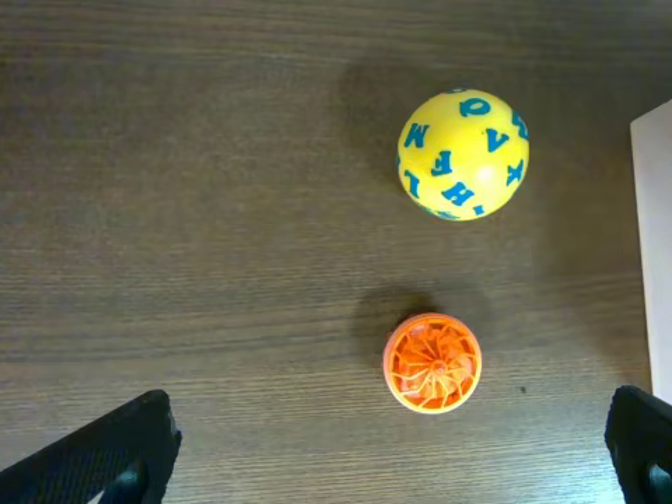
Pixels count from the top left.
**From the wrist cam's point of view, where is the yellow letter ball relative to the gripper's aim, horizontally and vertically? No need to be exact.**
0.03 m right and 0.03 m up

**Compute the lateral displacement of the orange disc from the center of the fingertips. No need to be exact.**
0.02 m right

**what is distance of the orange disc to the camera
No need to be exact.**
0.23 m

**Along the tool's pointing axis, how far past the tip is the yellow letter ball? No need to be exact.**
0.14 m

